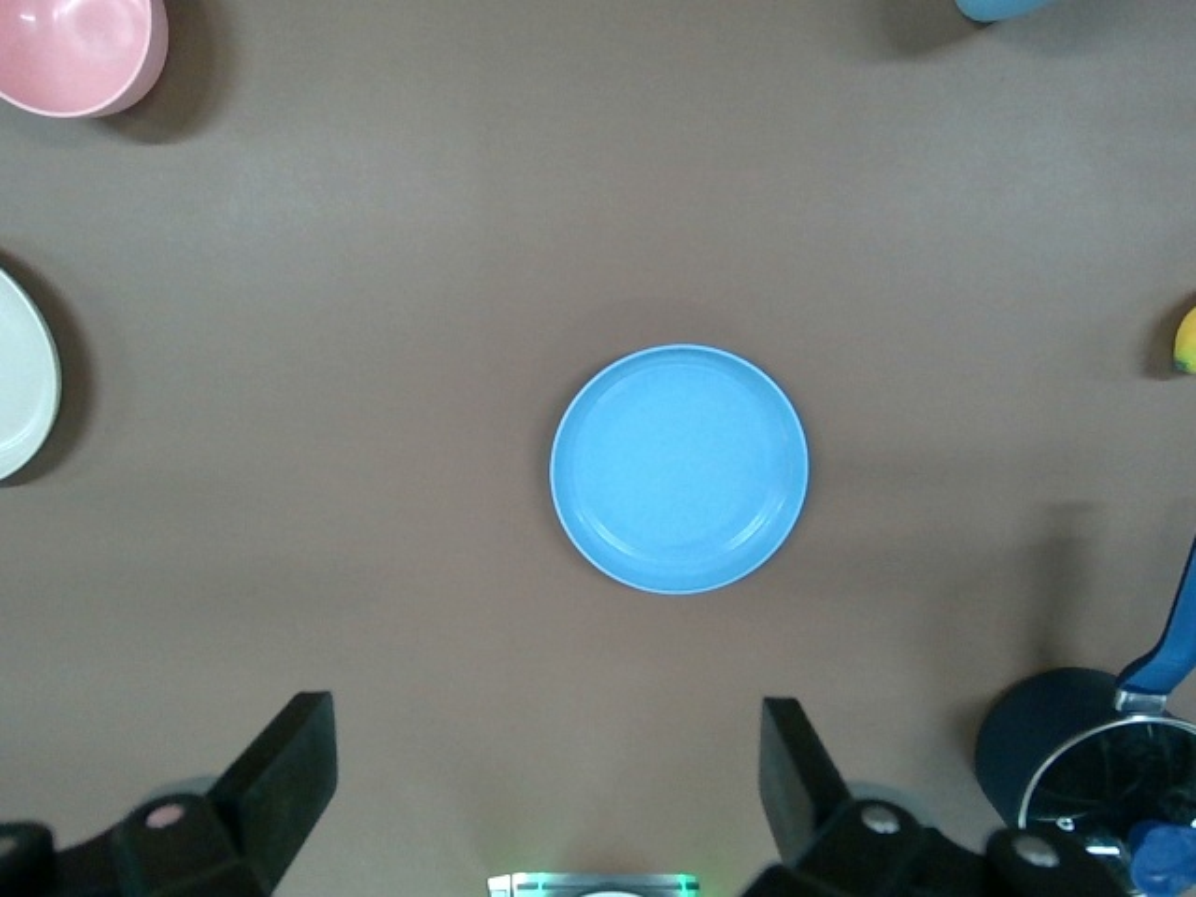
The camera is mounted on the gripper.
To pick up the blue plate near (679, 466), how wide is it across? No need to be exact. Say it as you would aloud. -> Twenty centimetres
